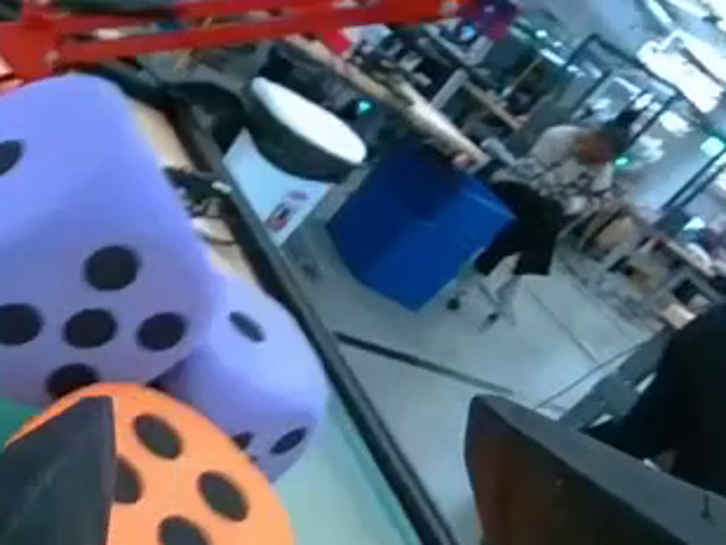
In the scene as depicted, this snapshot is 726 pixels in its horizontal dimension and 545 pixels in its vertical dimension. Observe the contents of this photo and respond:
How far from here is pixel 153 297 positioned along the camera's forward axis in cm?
21.7

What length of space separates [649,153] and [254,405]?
16.050ft

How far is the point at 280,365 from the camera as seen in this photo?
0.281 m

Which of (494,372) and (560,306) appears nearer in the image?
(494,372)

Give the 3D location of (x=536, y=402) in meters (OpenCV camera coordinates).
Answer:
(0.716, 0.559, 3.421)

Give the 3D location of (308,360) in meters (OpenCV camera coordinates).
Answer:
(-0.022, 0.035, 0.303)

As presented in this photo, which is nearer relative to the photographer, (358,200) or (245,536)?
(245,536)

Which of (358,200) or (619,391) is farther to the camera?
(358,200)

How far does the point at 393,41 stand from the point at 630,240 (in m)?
2.245

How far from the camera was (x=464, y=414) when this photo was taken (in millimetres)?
2826

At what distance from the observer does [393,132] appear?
312.7 cm

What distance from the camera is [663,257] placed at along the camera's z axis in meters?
4.487

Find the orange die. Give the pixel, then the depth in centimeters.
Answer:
(163, 527), 17.8 centimeters

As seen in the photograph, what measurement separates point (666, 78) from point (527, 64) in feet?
2.622

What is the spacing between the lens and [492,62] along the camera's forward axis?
5300 millimetres

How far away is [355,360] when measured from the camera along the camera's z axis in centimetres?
255.6

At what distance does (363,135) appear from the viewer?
3.033 m

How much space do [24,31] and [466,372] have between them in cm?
288.2
